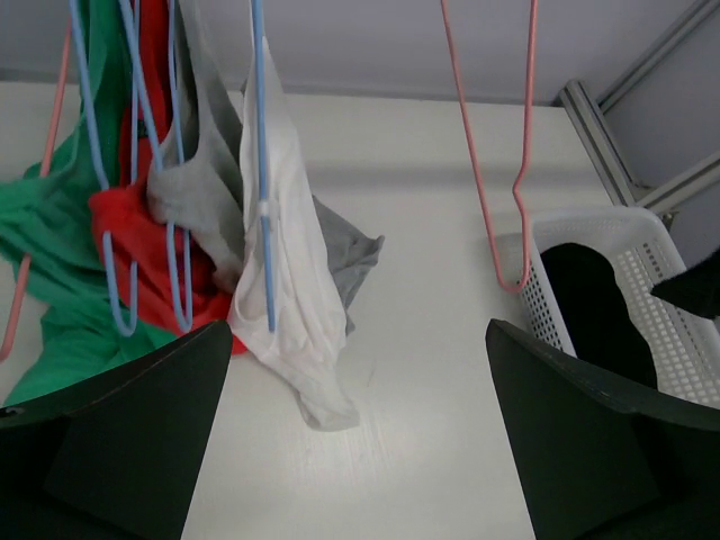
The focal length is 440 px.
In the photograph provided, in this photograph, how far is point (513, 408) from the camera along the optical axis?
126mm

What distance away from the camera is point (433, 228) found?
2.259 ft

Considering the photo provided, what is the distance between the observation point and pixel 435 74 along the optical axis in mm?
789

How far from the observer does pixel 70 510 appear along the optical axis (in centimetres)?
7.1

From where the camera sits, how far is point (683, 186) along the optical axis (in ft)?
2.332

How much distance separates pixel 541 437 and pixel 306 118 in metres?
0.682

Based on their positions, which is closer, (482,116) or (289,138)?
(289,138)

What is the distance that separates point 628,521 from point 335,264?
52.1cm

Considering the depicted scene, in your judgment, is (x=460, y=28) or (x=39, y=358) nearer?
(x=39, y=358)

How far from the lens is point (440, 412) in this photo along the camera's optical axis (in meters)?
0.577

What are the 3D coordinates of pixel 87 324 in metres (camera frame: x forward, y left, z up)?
(0.473, 0.298, -0.051)

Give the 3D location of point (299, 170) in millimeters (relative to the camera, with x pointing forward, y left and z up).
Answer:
(484, 69, 117)

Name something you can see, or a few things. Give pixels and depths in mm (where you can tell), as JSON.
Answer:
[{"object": "basket", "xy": [664, 248], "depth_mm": 669}, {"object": "blue hanger", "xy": [261, 169]}]

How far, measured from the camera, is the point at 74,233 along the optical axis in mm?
259

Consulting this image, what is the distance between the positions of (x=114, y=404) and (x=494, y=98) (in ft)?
3.070

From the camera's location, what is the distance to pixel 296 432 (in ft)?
1.705

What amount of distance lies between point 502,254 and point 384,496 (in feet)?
1.316

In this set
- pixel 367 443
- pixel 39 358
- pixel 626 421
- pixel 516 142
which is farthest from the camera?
pixel 516 142
